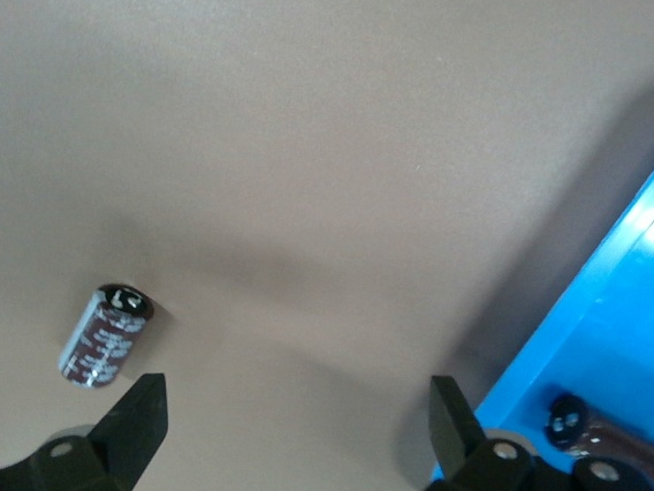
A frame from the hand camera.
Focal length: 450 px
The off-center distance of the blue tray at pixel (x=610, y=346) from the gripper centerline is 0.163 metres right.
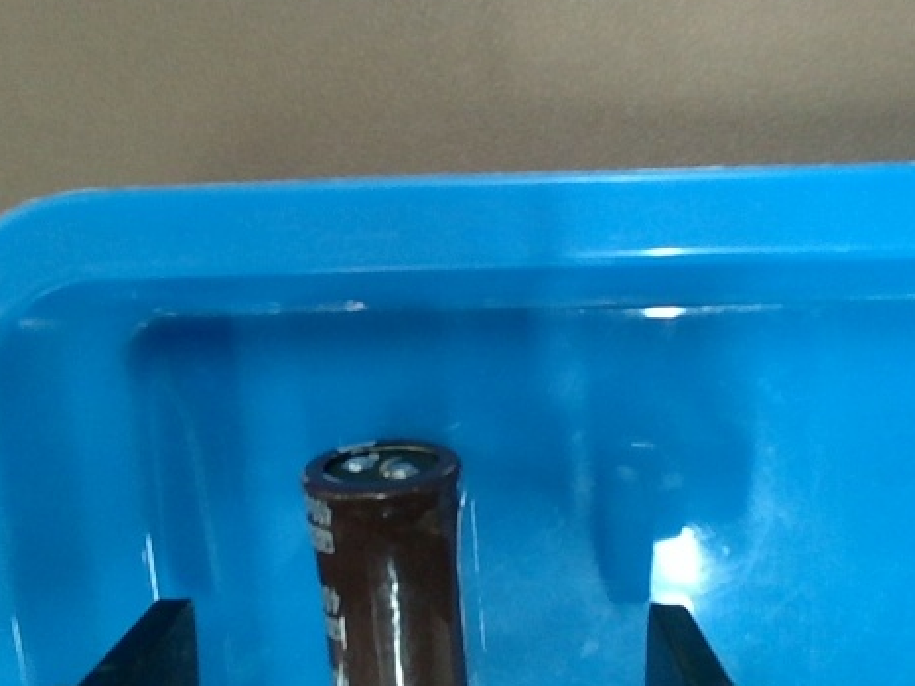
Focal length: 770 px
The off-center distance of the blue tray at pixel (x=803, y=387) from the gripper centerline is 0.076 metres right.
